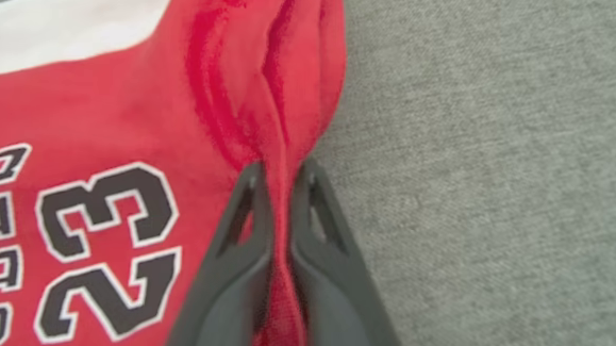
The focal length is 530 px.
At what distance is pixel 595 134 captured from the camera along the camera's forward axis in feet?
0.406

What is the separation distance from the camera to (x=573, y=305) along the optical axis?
4.28 inches

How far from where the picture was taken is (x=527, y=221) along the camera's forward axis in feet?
0.384

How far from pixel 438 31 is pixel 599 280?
72 mm

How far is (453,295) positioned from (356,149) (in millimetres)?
40

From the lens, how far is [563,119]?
0.126 m

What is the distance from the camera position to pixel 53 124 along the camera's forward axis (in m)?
0.124

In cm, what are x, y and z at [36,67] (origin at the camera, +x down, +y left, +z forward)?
(-2.9, 7.4, 13.6)

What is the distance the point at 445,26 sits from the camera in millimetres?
144

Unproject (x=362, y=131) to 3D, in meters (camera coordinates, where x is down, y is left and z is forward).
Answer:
(-0.011, -0.014, 0.133)

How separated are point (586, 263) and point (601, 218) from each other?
0.035 feet

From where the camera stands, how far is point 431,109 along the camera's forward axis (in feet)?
0.436

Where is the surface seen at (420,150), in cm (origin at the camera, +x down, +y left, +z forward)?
(-0.6, -2.7, 12.8)

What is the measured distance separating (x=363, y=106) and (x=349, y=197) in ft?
0.083

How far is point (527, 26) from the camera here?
14.0 centimetres

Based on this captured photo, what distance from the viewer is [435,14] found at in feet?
0.481
